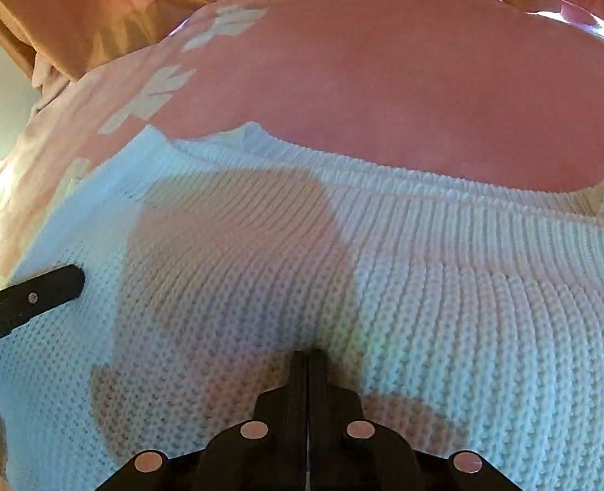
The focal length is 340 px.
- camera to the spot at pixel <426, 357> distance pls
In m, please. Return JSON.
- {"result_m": 0.104}
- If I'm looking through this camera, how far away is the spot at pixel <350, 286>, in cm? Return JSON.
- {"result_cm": 12.4}
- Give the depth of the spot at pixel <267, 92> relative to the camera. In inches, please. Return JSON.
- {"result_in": 9.5}
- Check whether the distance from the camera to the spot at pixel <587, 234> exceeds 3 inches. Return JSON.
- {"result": true}
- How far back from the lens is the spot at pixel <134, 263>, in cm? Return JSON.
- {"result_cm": 15.2}
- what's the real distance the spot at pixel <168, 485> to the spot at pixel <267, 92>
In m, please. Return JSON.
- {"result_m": 0.250}
